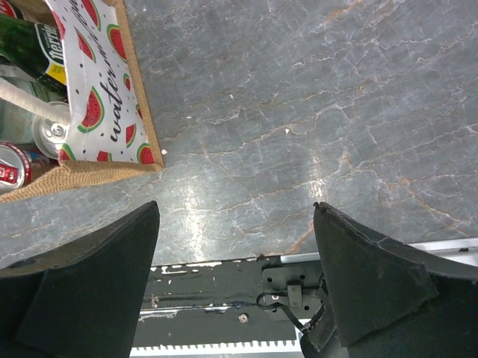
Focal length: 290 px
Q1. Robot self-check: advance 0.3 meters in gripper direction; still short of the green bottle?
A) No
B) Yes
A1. A

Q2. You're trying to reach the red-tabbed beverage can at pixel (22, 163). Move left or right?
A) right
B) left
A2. B

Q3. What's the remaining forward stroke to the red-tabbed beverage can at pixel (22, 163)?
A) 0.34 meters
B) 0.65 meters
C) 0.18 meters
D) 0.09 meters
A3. D

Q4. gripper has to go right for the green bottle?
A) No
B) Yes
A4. A

